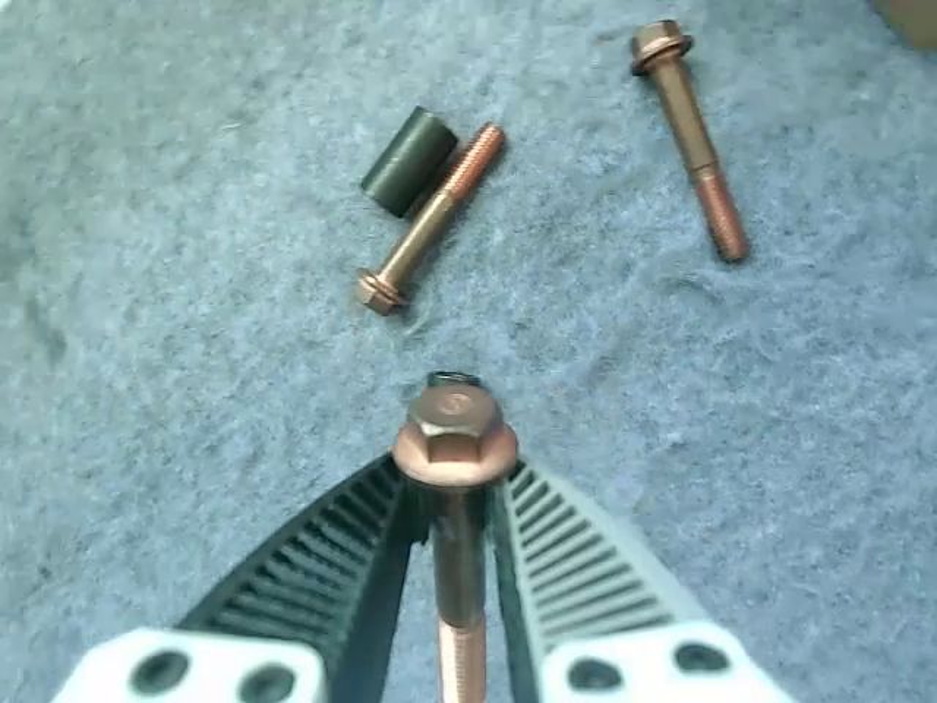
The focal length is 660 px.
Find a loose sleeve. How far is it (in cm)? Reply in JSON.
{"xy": [412, 160], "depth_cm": 21.7}
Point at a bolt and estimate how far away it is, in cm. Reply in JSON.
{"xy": [456, 485], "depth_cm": 11.5}
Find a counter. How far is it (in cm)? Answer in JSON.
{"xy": [177, 368], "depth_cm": 25.4}
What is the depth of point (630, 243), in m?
0.217
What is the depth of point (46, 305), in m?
0.266
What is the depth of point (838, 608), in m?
0.206
